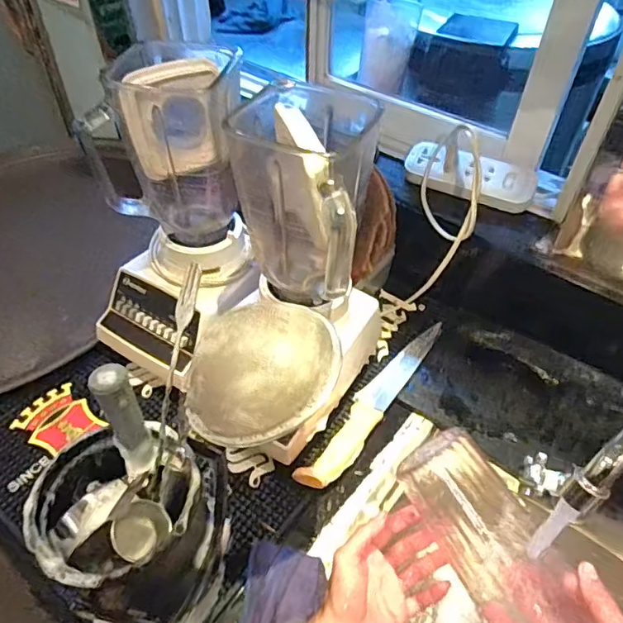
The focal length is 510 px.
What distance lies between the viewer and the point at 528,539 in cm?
39.2

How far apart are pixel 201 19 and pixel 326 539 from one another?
968 millimetres

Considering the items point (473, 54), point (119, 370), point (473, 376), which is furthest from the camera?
point (473, 54)

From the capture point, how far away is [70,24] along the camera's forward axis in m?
1.00

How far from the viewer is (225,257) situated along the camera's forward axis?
638mm

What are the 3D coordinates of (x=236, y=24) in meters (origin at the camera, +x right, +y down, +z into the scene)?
(-0.166, -0.637, 1.133)

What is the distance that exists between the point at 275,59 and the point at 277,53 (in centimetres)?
2.8

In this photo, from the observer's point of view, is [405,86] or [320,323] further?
[405,86]

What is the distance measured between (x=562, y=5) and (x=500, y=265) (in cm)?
38.7

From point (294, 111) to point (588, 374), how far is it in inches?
20.33

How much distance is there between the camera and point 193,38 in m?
0.98

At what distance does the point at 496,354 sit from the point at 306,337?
43.3 centimetres

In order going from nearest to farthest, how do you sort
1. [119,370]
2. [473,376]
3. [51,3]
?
1. [119,370]
2. [473,376]
3. [51,3]

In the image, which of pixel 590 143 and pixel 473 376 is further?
pixel 473 376

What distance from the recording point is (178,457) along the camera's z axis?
0.40 m

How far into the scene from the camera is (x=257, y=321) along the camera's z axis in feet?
1.24

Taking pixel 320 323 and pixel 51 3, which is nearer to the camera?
pixel 320 323

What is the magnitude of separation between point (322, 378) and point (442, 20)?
0.71m

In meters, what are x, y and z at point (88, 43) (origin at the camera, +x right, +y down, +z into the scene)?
(-0.448, -0.540, 1.028)

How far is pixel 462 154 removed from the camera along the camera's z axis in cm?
69.3

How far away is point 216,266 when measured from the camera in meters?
0.64

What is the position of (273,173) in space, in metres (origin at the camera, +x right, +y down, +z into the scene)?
(-0.032, -0.117, 0.431)

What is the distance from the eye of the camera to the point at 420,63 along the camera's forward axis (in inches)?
32.09
